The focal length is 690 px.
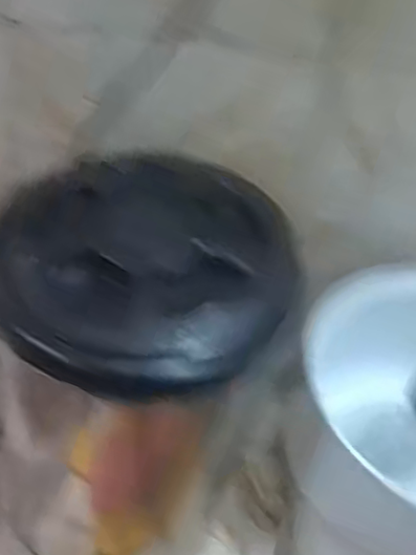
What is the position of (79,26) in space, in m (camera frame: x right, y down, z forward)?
(-0.096, -0.182, 0.525)

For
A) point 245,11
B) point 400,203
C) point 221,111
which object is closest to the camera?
point 245,11

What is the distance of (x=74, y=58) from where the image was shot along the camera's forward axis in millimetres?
538

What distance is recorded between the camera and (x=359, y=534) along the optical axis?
2.025 ft

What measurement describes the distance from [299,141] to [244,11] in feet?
0.42

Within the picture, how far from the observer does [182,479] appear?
56.6 centimetres

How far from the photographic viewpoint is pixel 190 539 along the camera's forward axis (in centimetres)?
63.2

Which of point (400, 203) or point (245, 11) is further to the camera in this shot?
point (400, 203)

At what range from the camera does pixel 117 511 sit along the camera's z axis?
1.868ft

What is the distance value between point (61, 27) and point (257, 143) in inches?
7.05

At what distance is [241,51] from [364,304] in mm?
261

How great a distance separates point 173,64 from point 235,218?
0.404 ft

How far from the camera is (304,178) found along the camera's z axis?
2.049ft

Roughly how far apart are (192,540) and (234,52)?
42.5 centimetres

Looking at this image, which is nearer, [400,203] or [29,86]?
[29,86]

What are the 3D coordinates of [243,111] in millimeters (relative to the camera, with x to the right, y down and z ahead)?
(26, -128, 573)

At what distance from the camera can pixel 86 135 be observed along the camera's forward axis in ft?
1.82

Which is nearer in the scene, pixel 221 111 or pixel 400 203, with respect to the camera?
pixel 221 111

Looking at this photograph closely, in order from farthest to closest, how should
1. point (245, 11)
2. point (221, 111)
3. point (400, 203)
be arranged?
1. point (400, 203)
2. point (221, 111)
3. point (245, 11)

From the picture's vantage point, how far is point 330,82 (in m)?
0.58

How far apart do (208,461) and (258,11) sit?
13.39 inches

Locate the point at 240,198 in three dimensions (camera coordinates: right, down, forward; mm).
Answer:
(21, -52, 494)

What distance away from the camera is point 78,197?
0.47 meters
